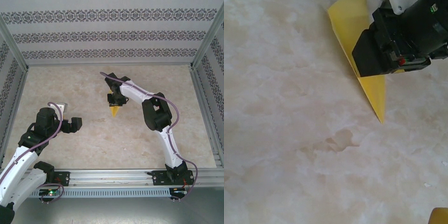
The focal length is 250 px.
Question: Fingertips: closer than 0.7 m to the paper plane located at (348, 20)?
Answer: yes

